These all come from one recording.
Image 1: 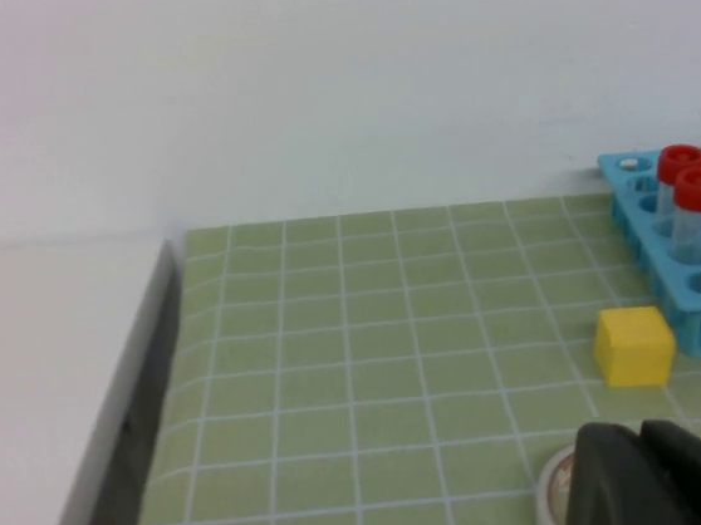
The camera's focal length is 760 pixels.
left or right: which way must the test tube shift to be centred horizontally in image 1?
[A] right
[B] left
[B] left

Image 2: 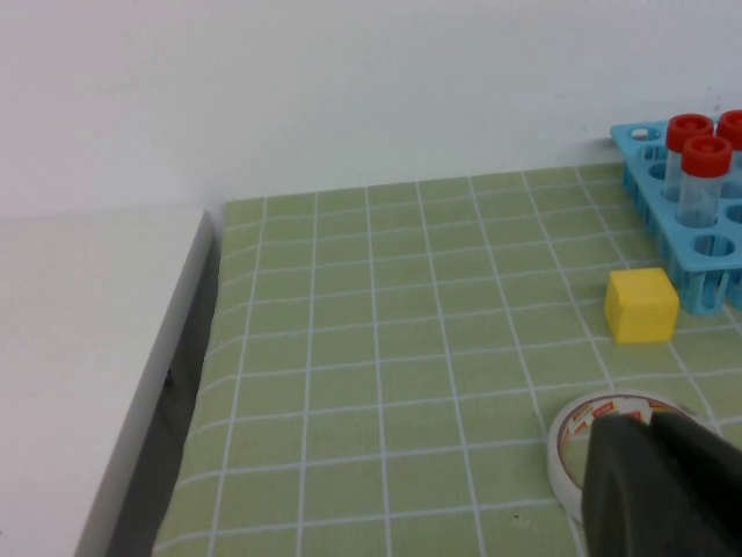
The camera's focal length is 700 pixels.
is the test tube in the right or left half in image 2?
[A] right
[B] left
[A] right

